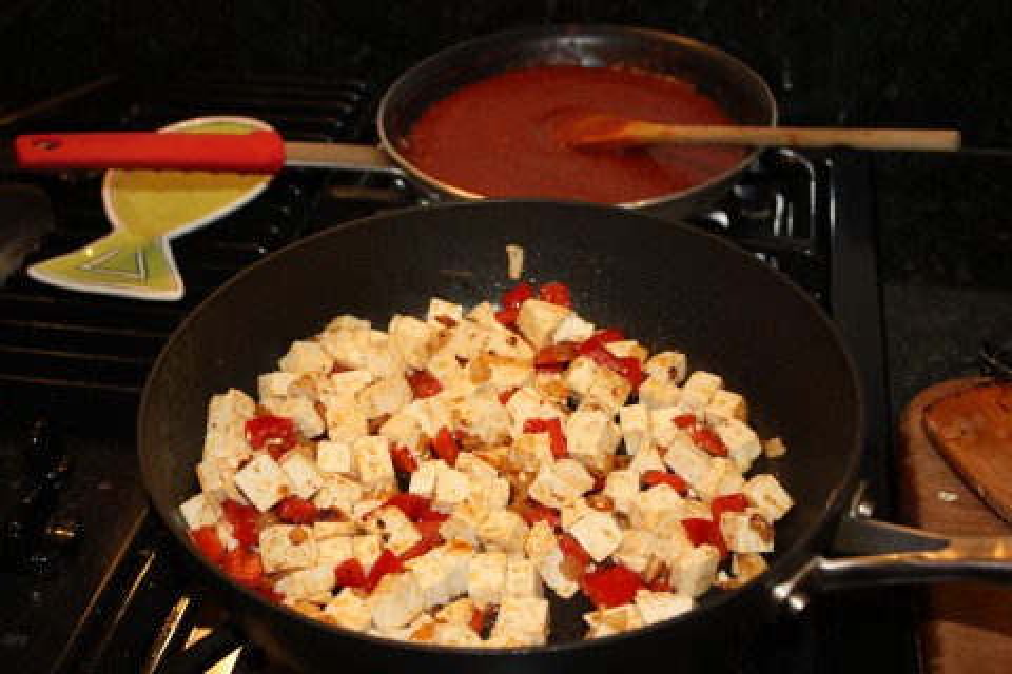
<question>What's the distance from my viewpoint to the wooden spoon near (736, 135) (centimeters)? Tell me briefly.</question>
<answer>Around 93.5 cm.</answer>
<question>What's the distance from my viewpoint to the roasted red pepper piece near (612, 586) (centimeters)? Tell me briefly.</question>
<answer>Around 77.6 cm.</answer>
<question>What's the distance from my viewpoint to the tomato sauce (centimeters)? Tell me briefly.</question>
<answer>Around 100.7 cm.</answer>
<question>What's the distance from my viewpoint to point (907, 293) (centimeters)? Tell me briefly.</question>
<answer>Around 103.5 cm.</answer>
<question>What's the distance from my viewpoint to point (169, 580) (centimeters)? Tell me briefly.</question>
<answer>Around 78.6 cm.</answer>
